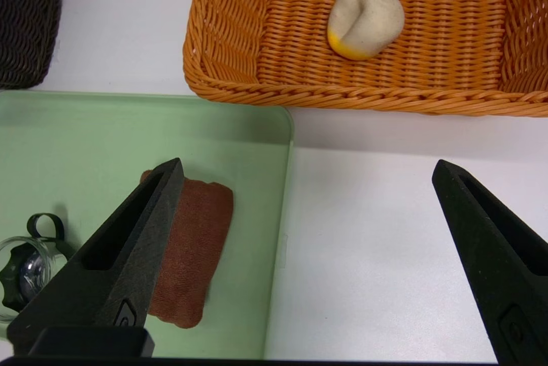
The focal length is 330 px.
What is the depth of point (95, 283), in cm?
6.8
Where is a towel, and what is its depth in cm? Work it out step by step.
Position in the image: (195, 244)
Edges: (173, 324), (213, 182)
Size in pixels = sqrt((213 - 173)^2 + (324 - 182)^2) = 148 px
Physical size ≈ 12.0 cm
Depth = focal length * physical size / size in pixels = 330 * 12.0 / 148 = 26.8 cm
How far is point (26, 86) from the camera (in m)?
0.389
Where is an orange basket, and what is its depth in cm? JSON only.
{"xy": [356, 94], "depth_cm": 22.5}
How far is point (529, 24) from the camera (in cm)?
26.5
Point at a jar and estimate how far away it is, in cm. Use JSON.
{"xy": [16, 277], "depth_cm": 32.4}
